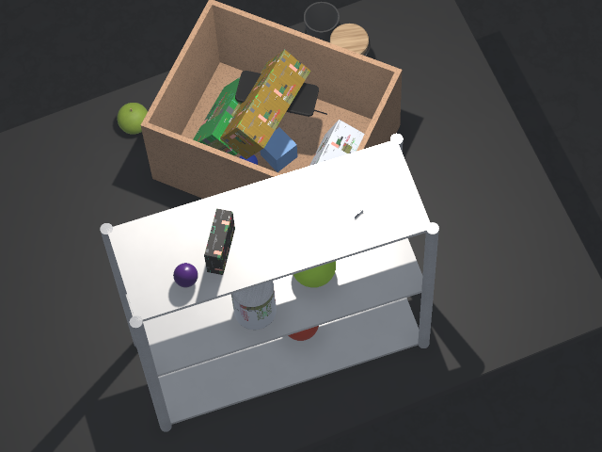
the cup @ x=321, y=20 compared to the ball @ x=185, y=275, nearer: ball
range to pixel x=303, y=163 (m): 3.68
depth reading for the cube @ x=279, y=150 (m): 3.63
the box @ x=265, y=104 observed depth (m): 3.49
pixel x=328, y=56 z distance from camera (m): 3.57
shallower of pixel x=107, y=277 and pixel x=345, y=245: pixel x=345, y=245
